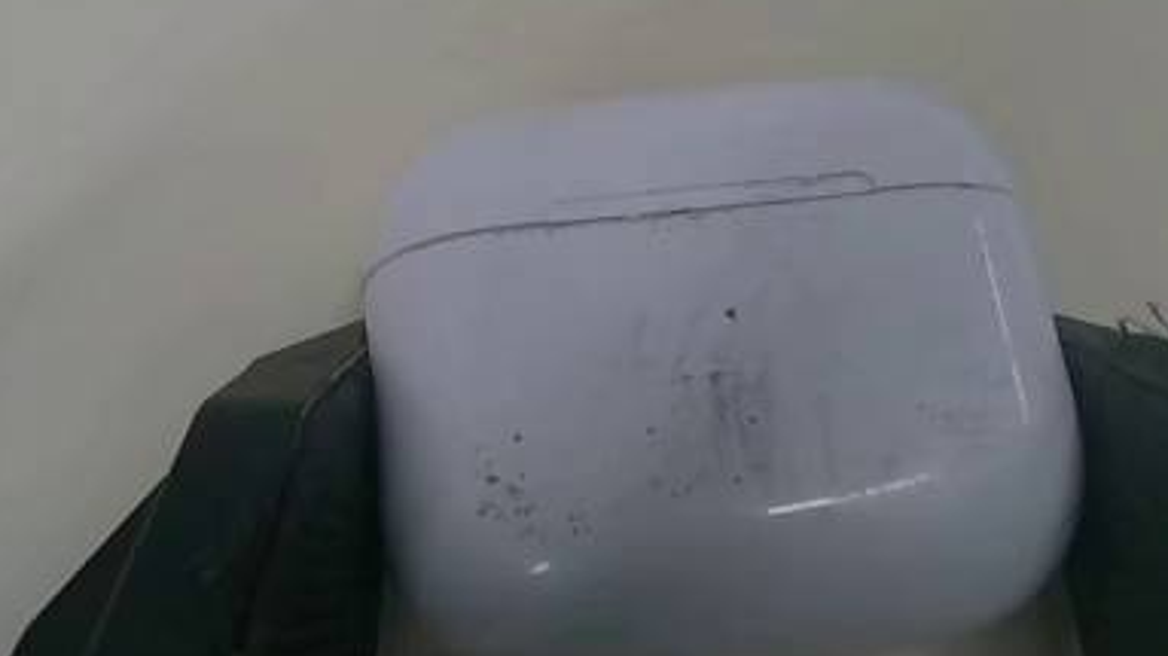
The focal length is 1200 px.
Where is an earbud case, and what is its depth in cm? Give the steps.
Location: (727, 379)
Edges: (382, 432), (1052, 332)
Span in pixels = √((1052 - 382)² + (432 - 332)²) = 677 px
True span ≈ 4.8 cm
Distance from the camera = focal length × true span / span in pixels = 1200 × 4.8 / 677 = 8.5 cm
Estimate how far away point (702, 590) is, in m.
0.08
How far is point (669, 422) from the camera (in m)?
0.08
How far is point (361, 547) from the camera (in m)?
0.08
